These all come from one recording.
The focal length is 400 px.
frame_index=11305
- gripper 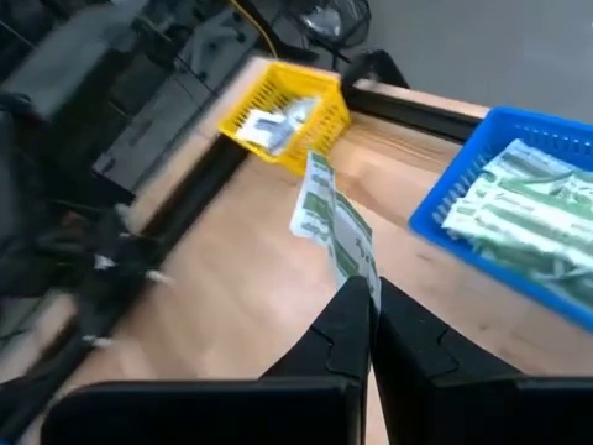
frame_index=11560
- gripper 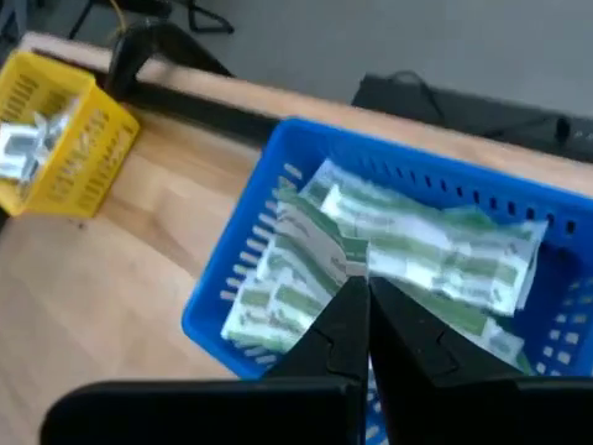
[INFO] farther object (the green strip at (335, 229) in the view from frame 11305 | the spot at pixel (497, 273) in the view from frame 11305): The spot at pixel (497, 273) in the view from frame 11305.
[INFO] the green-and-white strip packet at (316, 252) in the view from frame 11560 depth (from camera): 180 millimeters.
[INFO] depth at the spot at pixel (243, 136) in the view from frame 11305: 486 millimeters.
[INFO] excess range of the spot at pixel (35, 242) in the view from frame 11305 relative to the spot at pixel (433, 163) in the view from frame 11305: 96 millimeters.
